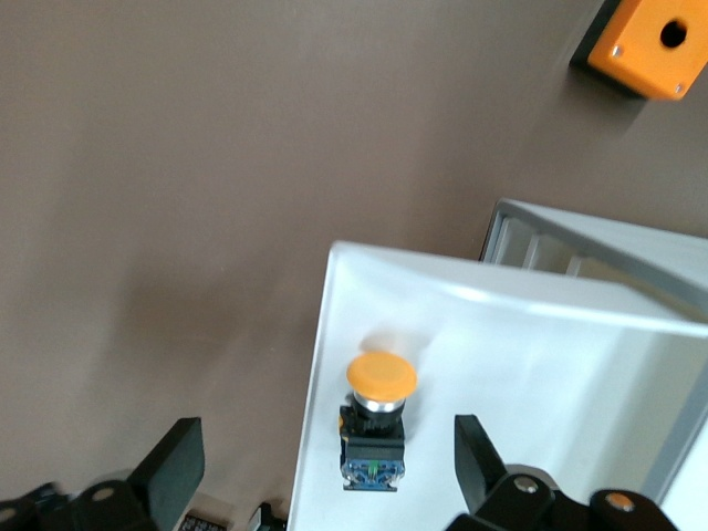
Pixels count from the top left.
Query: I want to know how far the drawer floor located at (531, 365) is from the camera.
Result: approximately 25.2cm
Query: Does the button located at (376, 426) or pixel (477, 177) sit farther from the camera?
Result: pixel (477, 177)
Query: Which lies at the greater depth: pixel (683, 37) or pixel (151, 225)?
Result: pixel (151, 225)
